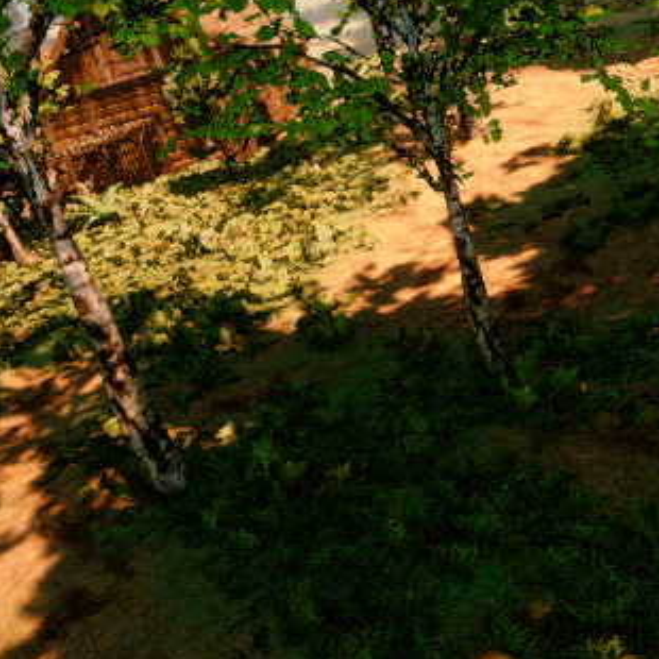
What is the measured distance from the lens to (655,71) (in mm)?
13784

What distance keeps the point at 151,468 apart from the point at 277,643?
2.30 metres

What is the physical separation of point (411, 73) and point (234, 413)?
13.0 feet

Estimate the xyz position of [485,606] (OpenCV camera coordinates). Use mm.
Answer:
(957, 1677, 4294)

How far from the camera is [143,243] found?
13887 mm

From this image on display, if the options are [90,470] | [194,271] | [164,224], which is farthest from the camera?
[164,224]

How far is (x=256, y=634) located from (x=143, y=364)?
5.43 metres

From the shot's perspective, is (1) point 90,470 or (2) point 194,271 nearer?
(1) point 90,470

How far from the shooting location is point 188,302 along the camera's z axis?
11.0 m

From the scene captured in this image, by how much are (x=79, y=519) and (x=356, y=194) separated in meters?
9.06

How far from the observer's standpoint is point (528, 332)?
7.26 m

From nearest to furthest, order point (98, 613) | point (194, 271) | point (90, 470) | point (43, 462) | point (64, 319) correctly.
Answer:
point (98, 613), point (90, 470), point (43, 462), point (64, 319), point (194, 271)

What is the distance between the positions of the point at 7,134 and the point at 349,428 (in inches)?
149

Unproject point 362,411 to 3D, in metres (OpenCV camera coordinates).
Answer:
(0.32, 0.77, 6.65)

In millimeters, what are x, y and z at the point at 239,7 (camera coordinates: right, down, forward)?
(-362, -1296, 2637)

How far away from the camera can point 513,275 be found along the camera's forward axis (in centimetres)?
873

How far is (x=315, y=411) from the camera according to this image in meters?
6.76

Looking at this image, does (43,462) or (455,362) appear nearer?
(455,362)

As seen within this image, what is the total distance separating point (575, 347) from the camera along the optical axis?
654cm

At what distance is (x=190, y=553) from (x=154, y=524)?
58cm

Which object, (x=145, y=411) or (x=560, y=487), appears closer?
(x=560, y=487)

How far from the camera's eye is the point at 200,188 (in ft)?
57.6

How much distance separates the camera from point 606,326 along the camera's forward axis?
22.3ft
